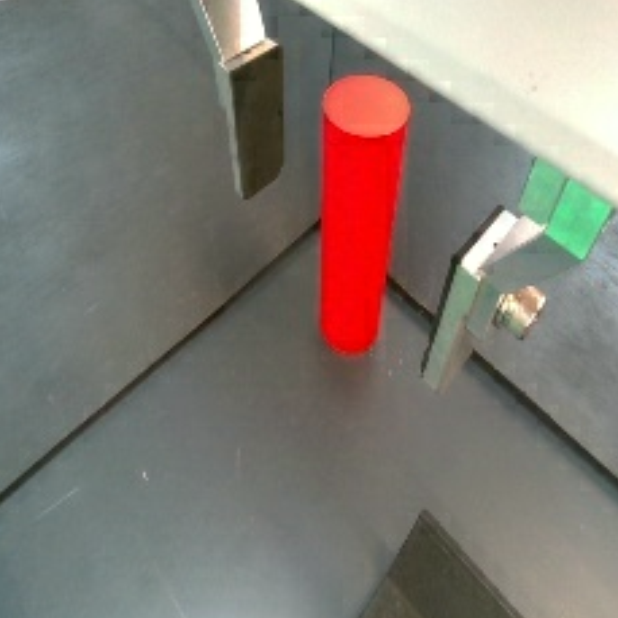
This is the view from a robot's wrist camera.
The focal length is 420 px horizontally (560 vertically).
the upright cylinder width estimate (cm) ... 4.7
measured distance the worktop at (165, 508) to the upright cylinder at (360, 217) (cm) ... 19.4
